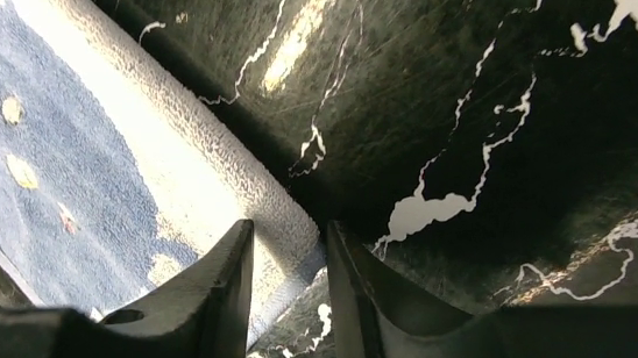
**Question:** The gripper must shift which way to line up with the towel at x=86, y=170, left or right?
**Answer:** left

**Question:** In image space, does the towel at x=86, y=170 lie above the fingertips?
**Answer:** yes

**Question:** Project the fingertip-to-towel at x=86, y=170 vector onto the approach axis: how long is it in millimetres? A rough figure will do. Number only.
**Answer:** 50

